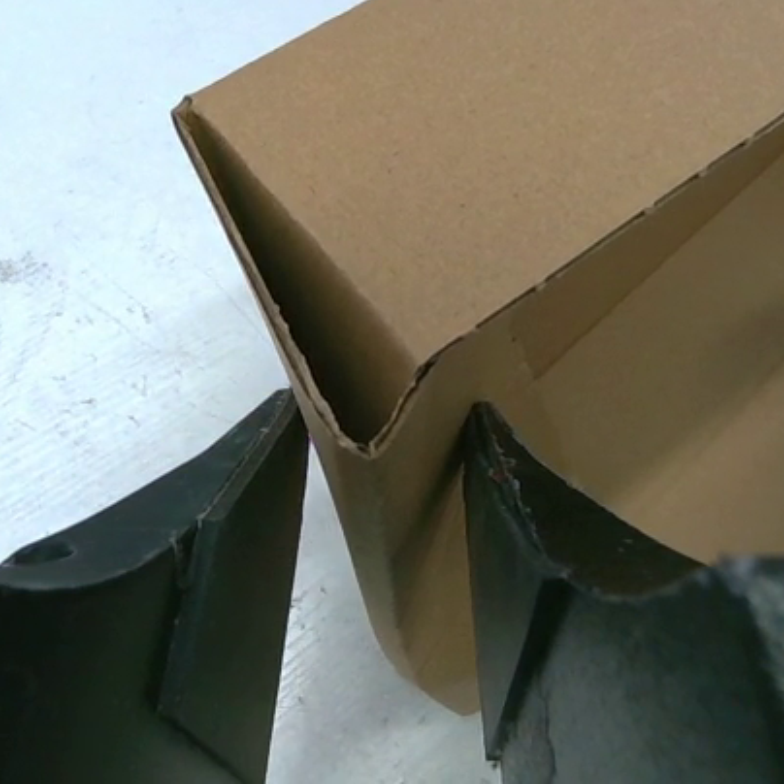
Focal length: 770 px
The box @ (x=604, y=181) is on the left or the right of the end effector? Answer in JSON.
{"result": "right"}
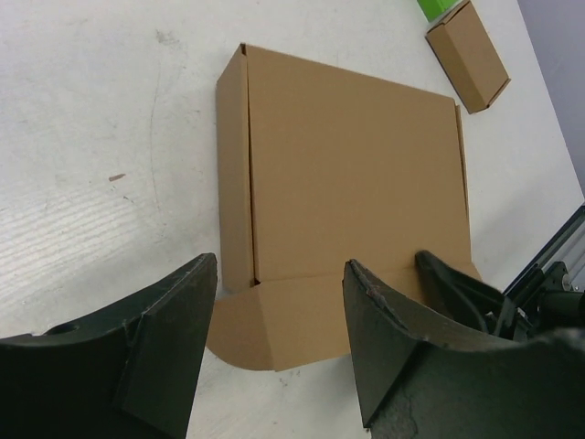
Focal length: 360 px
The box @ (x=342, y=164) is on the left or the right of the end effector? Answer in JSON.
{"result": "right"}
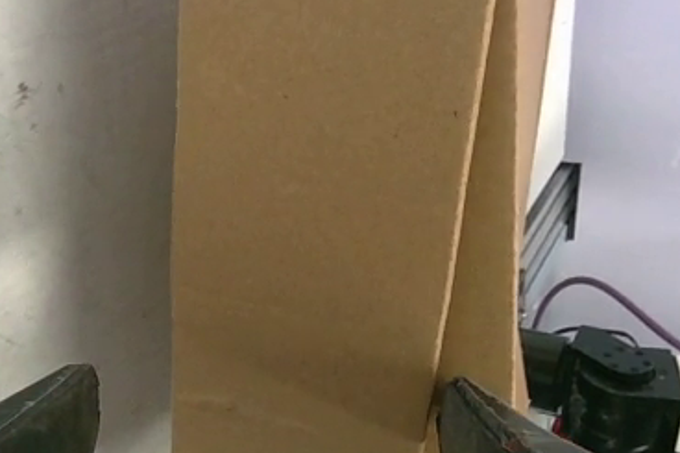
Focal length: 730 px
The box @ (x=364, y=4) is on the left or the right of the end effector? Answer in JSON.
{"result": "right"}
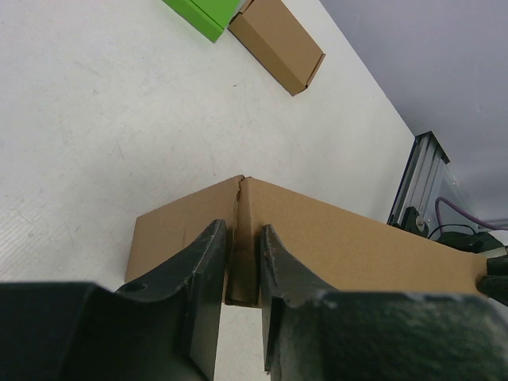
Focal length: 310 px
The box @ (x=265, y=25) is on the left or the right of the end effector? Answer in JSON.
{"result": "right"}
